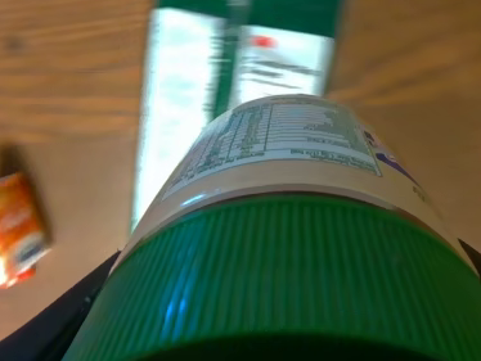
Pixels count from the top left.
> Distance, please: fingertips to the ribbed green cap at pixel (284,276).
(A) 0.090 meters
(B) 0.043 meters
B
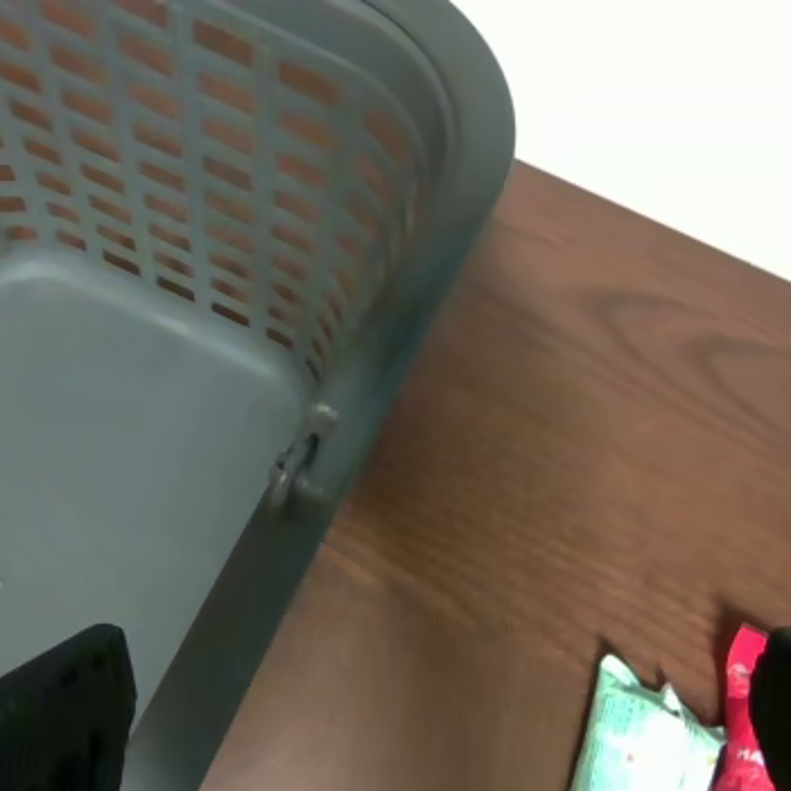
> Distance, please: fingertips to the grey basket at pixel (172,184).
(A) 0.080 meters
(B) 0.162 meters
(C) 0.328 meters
C
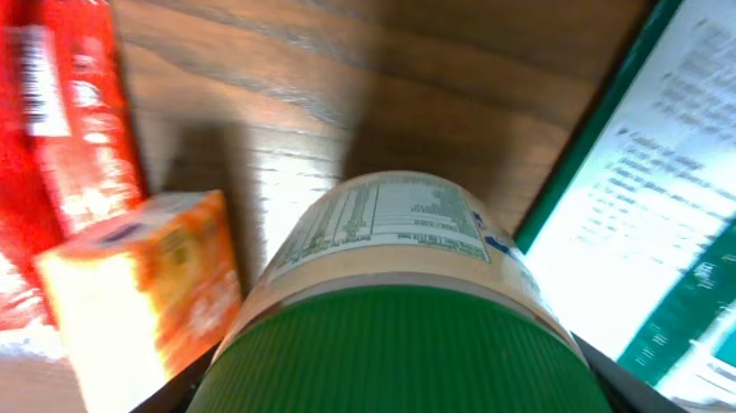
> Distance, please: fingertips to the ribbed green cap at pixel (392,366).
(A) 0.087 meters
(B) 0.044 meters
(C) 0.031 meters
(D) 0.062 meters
B
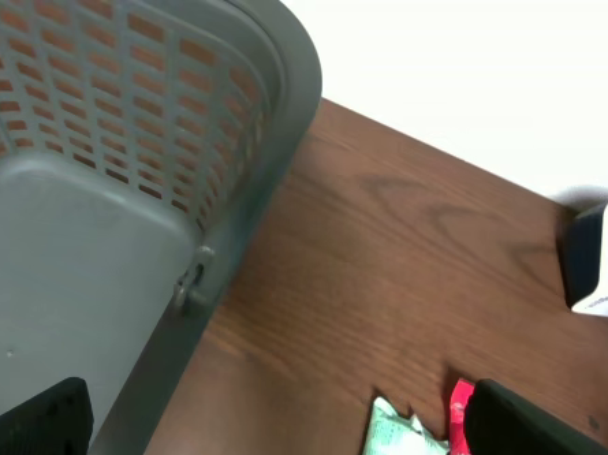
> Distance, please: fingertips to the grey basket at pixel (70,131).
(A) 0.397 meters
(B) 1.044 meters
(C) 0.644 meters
A
